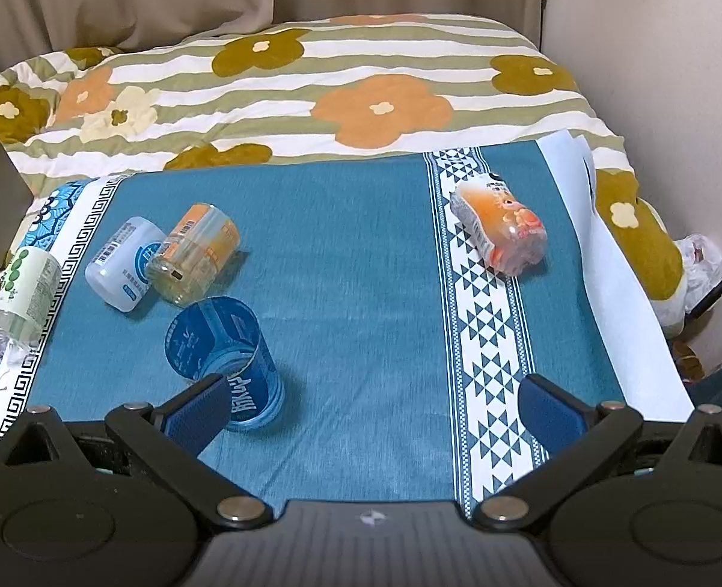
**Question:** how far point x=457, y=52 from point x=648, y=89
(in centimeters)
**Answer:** about 50.4 cm

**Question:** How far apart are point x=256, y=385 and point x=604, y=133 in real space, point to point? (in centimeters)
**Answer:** about 80.9 cm

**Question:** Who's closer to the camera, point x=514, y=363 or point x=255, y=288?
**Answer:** point x=514, y=363

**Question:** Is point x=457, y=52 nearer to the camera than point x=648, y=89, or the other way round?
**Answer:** point x=648, y=89

